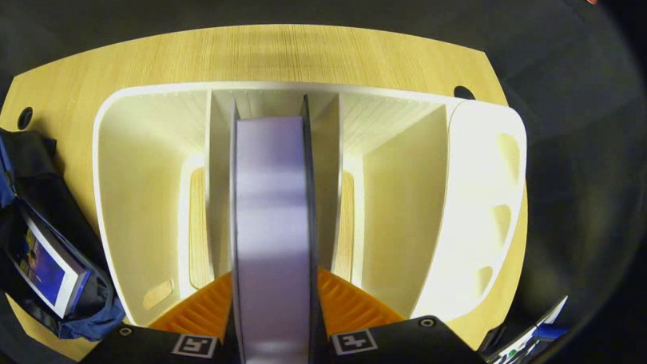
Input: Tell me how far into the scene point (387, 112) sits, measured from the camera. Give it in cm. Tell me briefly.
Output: From the lens, point (387, 112) is about 17.9 centimeters away.
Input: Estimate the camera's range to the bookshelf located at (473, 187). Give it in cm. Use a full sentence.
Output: The bookshelf located at (473, 187) is at a depth of 17.6 centimeters.
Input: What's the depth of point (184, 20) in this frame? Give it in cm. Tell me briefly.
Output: The photo places point (184, 20) at a depth of 26.4 centimeters.
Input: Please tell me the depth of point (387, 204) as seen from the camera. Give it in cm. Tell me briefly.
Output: The depth of point (387, 204) is 26.3 centimeters.
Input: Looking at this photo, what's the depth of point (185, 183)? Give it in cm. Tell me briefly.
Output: Point (185, 183) is at a depth of 28.7 centimeters.
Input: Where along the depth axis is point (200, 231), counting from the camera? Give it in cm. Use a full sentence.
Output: Relative to the camera, point (200, 231) sits at a depth of 29.1 centimeters.
